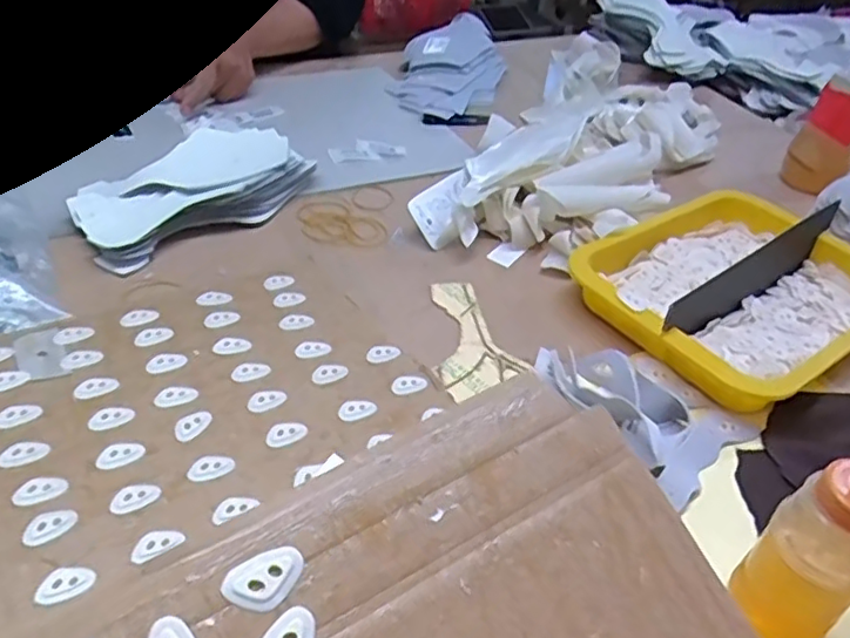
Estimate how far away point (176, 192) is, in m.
0.63
